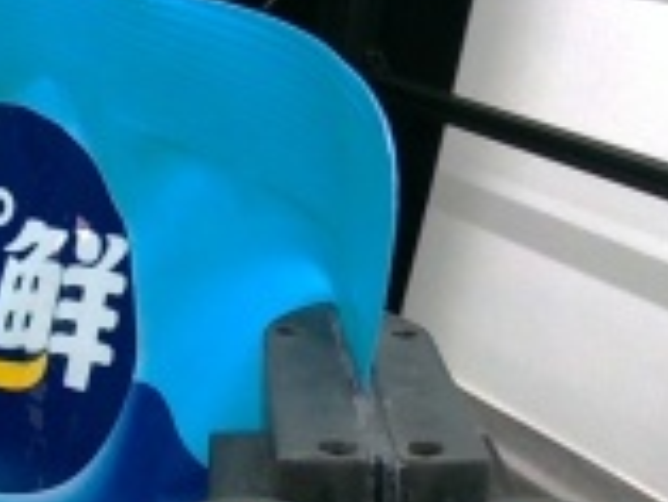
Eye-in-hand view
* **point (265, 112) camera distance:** 0.11 meters.
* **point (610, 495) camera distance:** 1.69 meters.
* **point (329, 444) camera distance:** 0.08 meters.
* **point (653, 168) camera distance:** 1.23 meters.
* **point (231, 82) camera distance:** 0.11 meters.
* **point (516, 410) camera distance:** 1.82 meters.
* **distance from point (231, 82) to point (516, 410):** 1.78 meters.
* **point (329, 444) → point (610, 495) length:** 1.74 meters.
